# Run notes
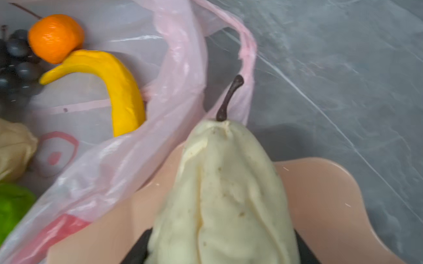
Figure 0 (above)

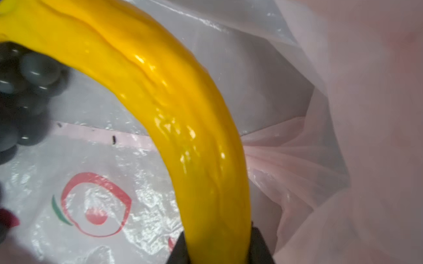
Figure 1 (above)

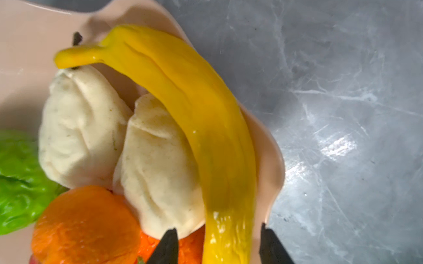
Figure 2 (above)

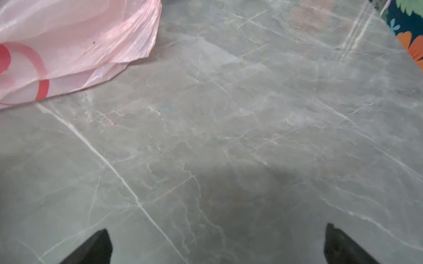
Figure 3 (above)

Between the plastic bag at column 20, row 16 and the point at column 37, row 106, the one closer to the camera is the plastic bag at column 20, row 16.
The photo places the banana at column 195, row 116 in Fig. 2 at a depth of 9.1 cm.
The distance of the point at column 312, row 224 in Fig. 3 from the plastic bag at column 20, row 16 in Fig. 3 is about 27.6 cm.
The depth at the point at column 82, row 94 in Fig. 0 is 25.6 cm.
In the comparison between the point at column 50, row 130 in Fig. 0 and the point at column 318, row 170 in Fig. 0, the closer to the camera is the point at column 318, row 170 in Fig. 0.
